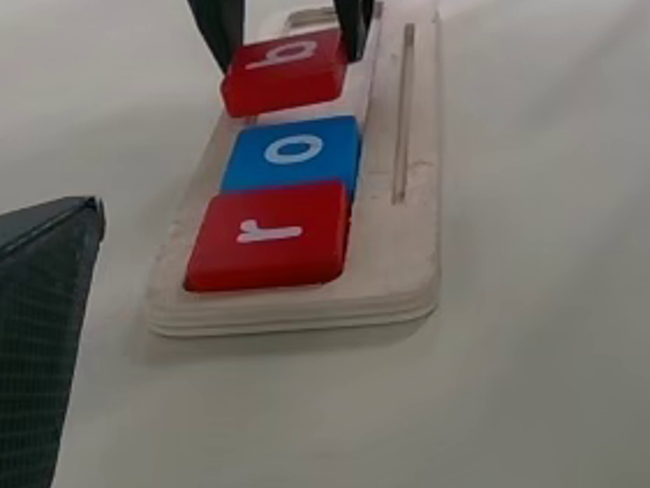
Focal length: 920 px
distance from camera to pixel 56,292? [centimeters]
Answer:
8.9 cm
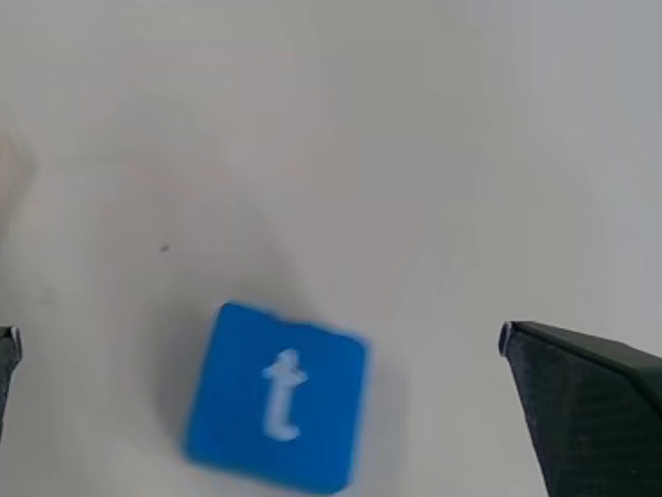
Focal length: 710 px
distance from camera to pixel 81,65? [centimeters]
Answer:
16.5 cm
